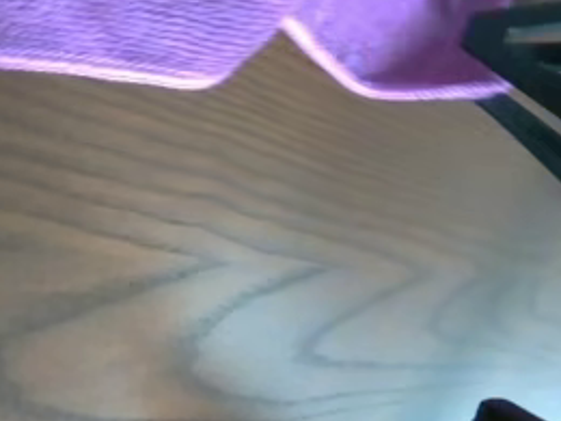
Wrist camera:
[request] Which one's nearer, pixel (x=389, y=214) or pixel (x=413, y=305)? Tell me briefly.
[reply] It looks like pixel (x=389, y=214) is nearer.
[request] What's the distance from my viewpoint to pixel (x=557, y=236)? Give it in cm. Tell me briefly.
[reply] Roughly 60.8cm.
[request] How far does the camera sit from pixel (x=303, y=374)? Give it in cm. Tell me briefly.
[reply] I'd estimate 37.8cm.
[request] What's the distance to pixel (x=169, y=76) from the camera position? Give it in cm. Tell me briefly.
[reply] Its depth is about 18.1cm.
